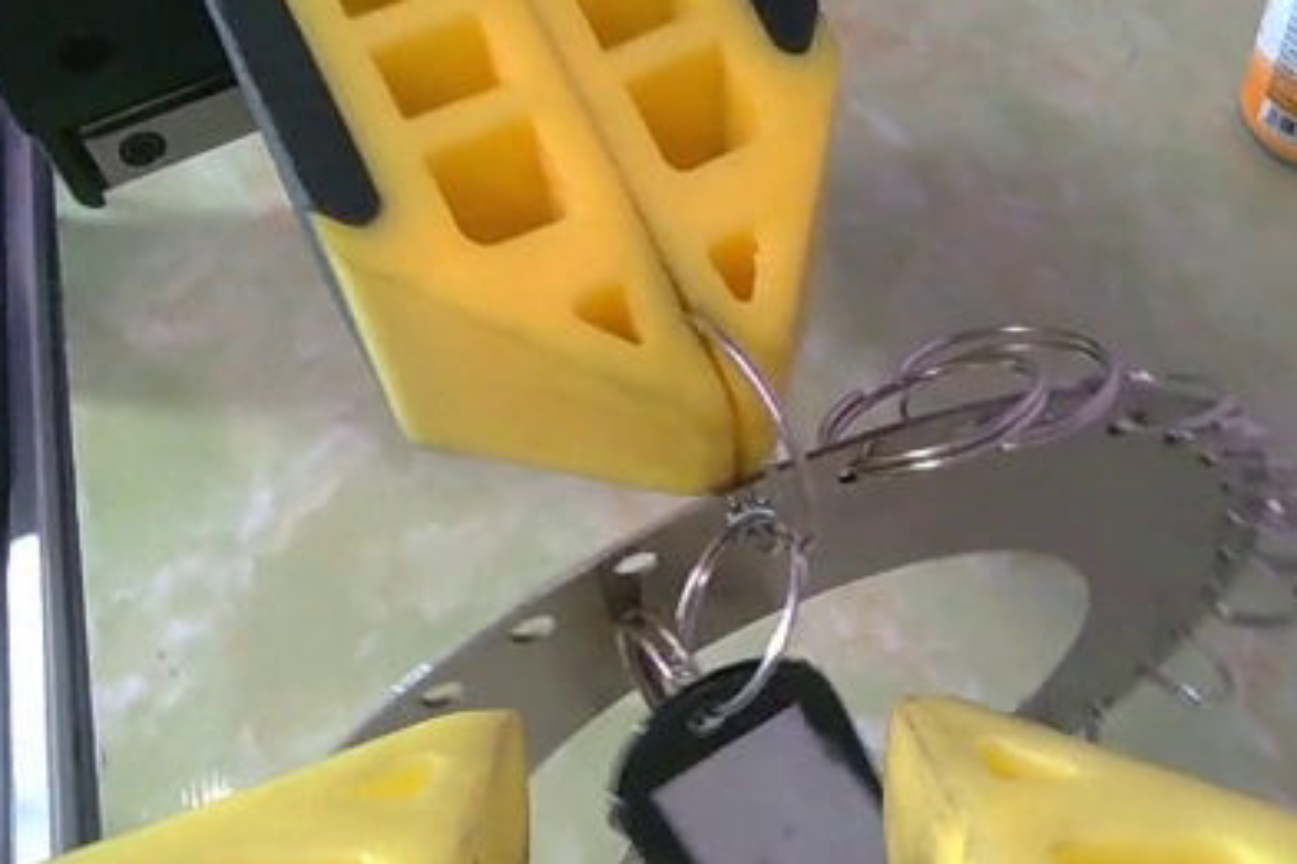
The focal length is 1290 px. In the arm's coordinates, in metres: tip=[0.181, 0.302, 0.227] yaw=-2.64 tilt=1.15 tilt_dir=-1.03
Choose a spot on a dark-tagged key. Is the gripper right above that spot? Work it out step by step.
Dark-tagged key: pixel (749, 806)
Spot straight below the gripper: (728, 854)
Error right in the picture ≈ 0.002 m
Error up in the picture ≈ 0.004 m
Picture right, in the arm's axes = (cos(yaw), sin(yaw)) = (cos(-2.64), sin(-2.64)) = (-0.877, -0.481)
Picture up, in the arm's axes = (-sin(yaw), cos(yaw)) = (0.481, -0.877)
Move = error right × picture right + error up × picture up = 0.002 × (-0.877, -0.481) + 0.004 × (0.481, -0.877) = (0.000, -0.004) m
Goal = tip + move = (0.181, 0.302) + (0.000, -0.004) = (0.181, 0.298) m
Distance to move = √(0.000² + (-0.004)²) = 0.004 m
Lined up (within 0.02 m)? 0.004 < 0.02, so yes
